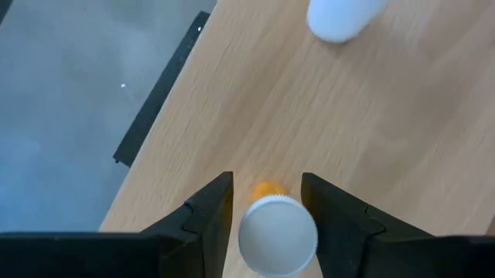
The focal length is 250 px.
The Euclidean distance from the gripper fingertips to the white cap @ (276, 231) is 3 cm.
